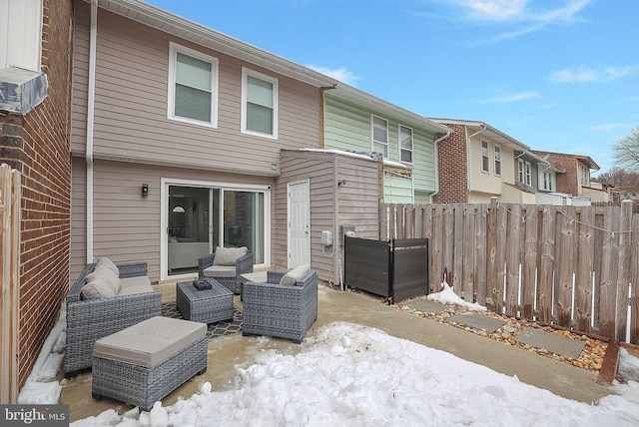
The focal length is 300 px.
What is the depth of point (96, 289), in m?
2.885
